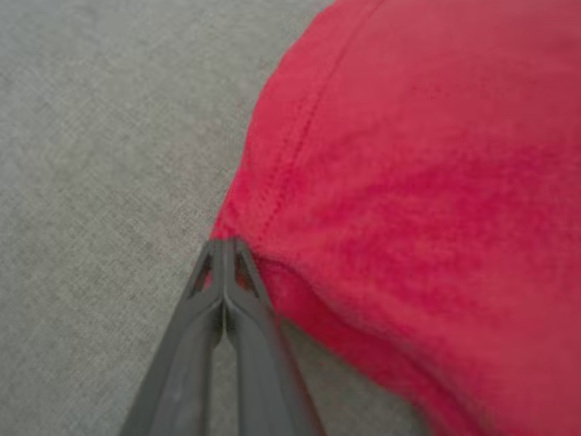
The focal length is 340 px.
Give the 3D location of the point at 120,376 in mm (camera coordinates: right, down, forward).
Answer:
(-53, 49, 94)

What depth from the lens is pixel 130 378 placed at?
94 millimetres

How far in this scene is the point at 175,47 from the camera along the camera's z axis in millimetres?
151

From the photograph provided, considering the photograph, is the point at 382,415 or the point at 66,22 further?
the point at 66,22

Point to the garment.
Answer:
(449, 172)

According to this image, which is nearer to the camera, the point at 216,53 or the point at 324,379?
the point at 324,379

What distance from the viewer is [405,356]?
3.90 inches

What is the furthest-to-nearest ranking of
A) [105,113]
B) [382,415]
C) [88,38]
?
[88,38], [105,113], [382,415]

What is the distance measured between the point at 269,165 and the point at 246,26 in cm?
8.3

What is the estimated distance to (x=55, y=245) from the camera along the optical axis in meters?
0.111

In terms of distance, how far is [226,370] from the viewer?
0.094 meters

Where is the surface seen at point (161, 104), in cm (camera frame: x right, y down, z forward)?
(-5.4, -4.8, 13.6)

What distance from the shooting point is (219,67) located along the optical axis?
0.476 feet

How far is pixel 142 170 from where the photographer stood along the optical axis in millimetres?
123

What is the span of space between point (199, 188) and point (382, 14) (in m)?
0.091

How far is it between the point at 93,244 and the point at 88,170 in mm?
33

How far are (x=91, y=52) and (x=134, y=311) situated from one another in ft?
0.422

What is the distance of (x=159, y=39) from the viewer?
0.504ft
